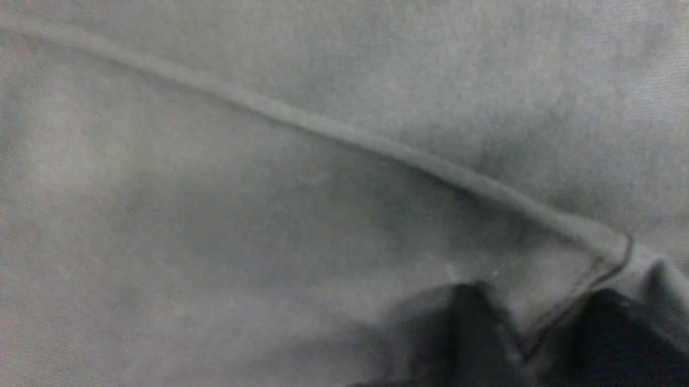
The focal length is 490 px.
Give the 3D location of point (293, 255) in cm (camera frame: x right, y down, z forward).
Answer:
(-1.4, 1.2, 11.3)

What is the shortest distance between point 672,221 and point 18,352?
15.6cm

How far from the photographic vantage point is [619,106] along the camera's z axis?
0.329 ft

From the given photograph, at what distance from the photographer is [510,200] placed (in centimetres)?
10.6

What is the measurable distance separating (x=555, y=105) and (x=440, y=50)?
0.026m

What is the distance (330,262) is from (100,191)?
5.7 cm

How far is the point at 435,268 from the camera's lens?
112 mm

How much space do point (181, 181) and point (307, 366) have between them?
0.054m

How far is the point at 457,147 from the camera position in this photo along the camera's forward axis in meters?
0.105

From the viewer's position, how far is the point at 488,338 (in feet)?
0.292

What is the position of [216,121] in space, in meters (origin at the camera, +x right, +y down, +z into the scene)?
(-0.031, -0.018, 0.110)

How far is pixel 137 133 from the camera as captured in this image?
0.114 meters

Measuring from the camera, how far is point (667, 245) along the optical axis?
10.5 cm

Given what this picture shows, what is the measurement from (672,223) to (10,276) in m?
0.152

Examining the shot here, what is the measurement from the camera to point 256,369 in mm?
121

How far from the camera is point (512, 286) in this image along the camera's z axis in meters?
0.108

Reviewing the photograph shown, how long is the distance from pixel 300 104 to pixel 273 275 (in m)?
0.040

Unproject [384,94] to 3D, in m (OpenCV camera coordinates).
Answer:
(0.006, -0.023, 0.105)
